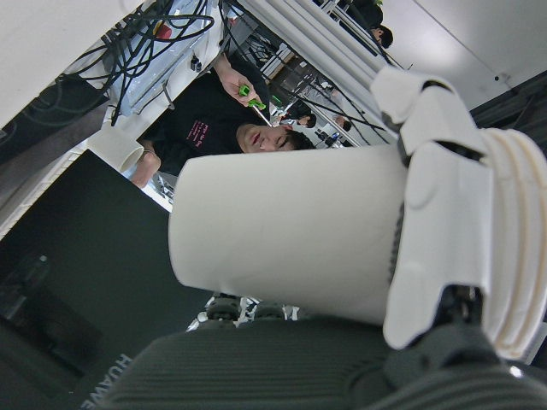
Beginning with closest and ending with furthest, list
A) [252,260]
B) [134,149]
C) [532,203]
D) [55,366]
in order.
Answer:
[532,203] → [252,260] → [55,366] → [134,149]

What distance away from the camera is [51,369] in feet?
1.740

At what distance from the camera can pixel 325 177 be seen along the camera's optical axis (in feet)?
0.368

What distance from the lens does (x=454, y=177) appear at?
7.8cm

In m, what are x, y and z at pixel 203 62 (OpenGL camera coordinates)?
(-0.210, 0.431, -1.176)

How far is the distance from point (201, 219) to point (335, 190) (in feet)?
0.143

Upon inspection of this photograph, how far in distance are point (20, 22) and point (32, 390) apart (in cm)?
51.0

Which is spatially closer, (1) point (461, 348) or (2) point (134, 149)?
(1) point (461, 348)

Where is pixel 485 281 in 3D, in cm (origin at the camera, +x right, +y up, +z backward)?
(3.9, -1.4, -7.3)

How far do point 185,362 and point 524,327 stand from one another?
8.0 cm

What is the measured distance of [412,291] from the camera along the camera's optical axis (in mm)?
77

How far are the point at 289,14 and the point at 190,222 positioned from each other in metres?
0.488

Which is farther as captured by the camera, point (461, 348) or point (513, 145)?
point (513, 145)

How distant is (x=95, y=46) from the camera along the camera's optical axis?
56.3cm

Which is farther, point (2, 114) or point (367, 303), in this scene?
point (2, 114)

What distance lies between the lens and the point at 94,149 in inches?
32.78

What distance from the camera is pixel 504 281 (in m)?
0.088

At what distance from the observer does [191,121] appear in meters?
1.349

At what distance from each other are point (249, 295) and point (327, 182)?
0.046m

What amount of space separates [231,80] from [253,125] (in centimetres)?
18.4

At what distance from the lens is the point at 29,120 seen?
545mm

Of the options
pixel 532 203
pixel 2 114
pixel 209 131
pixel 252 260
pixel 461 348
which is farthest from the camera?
pixel 209 131

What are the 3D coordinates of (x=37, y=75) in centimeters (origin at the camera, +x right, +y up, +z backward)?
(-26.8, 15.0, -44.5)
